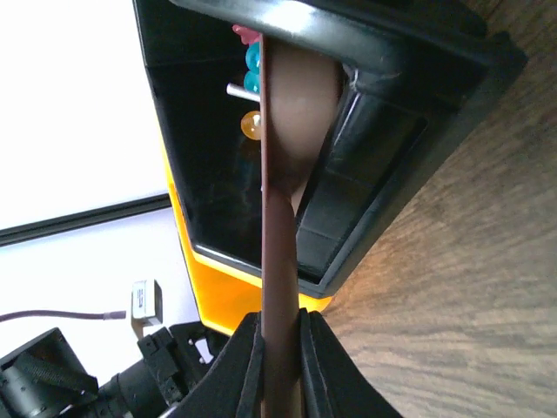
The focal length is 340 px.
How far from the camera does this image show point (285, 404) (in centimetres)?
6.8

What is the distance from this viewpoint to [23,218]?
0.731 metres

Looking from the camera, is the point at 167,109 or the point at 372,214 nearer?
the point at 372,214

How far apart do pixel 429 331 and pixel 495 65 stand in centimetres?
11.8

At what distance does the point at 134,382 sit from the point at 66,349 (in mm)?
68

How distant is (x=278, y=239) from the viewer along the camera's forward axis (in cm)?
9.3

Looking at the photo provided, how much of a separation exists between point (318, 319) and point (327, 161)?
40mm

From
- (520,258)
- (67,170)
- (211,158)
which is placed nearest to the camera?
(520,258)

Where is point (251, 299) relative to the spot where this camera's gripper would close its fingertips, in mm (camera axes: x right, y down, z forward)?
(-20, 32, 156)

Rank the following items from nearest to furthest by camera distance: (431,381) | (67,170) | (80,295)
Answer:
(431,381) → (67,170) → (80,295)

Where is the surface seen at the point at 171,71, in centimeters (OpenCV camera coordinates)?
(-6.7, -8.7, 21.4)

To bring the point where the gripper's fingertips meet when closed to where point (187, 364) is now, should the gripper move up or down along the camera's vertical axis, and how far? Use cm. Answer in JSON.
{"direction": "down", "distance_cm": 11.5}

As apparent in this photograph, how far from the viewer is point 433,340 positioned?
14.2 cm

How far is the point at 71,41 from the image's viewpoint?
404 millimetres

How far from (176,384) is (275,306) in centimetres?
27.5

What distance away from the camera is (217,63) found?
22.4cm

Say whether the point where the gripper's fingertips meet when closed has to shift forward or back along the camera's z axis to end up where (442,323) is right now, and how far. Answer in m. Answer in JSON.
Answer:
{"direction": "forward", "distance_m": 0.039}

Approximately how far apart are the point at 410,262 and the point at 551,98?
3.18 inches

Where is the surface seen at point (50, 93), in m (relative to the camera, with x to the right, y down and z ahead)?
(-0.311, -0.158, 0.460)

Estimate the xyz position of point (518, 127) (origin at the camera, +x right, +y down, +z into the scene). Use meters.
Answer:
(0.064, -0.022, 0.089)

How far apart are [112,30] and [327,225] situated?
1.425ft

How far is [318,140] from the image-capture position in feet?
0.337

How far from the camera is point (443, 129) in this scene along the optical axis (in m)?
0.067

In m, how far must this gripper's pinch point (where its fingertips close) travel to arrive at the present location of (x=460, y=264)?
0.069

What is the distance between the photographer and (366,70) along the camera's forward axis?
0.214ft

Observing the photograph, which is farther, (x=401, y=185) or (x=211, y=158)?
(x=211, y=158)
